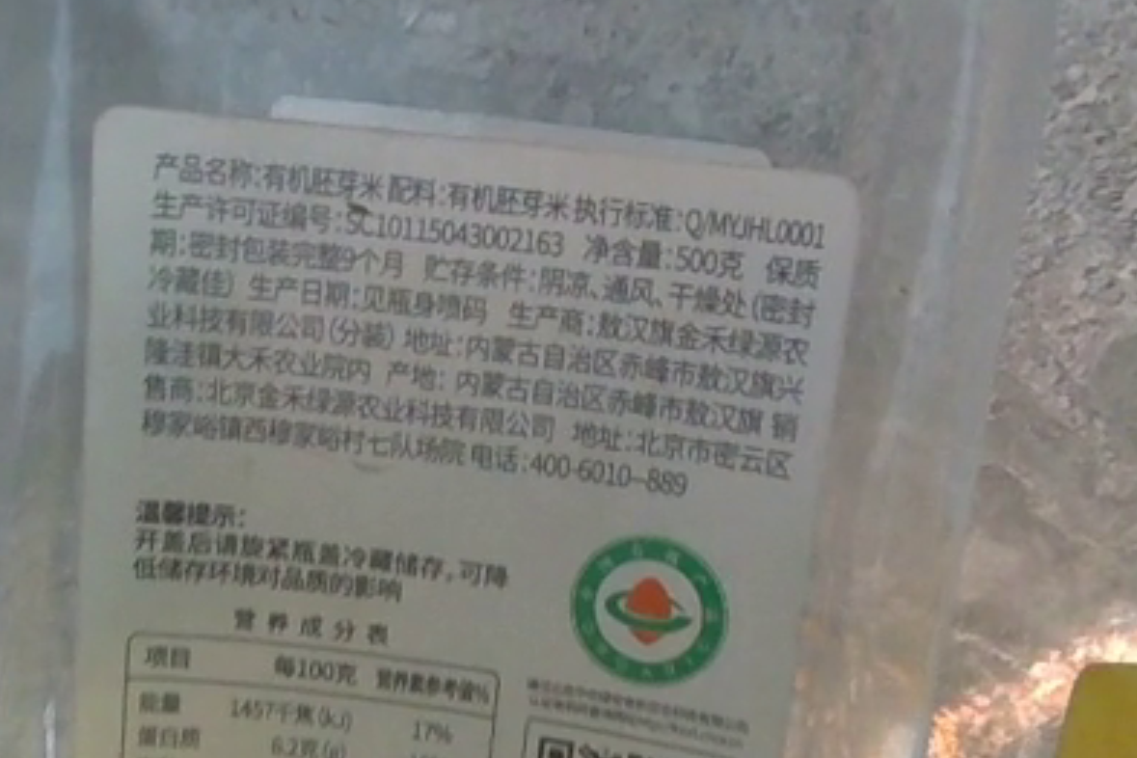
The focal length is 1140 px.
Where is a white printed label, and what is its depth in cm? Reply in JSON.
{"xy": [551, 684], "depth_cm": 9.3}
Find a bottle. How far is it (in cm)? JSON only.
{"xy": [519, 76], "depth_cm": 13.8}
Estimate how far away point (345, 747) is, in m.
0.09
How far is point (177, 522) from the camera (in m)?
0.09
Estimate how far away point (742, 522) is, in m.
0.09
